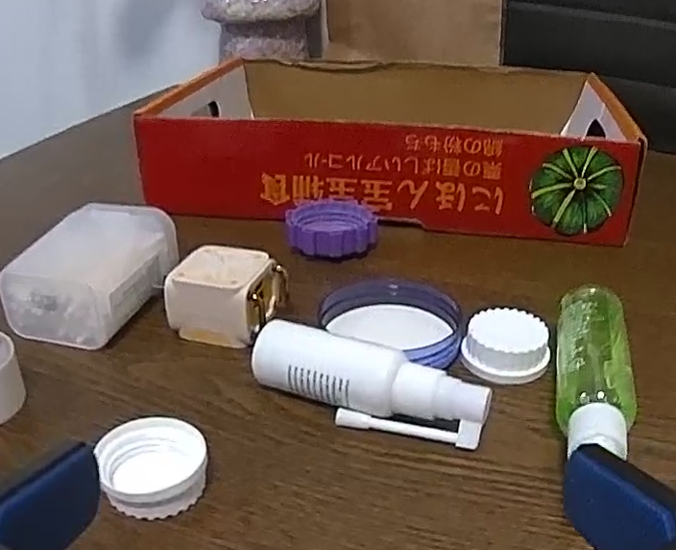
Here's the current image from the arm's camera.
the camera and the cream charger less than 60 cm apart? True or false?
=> True.
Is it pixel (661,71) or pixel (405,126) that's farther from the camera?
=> Pixel (661,71).
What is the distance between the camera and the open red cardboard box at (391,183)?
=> 44.5 cm.
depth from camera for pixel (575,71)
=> 60.4 cm.
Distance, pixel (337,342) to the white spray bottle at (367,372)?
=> 1.9 cm.
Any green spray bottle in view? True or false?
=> True.
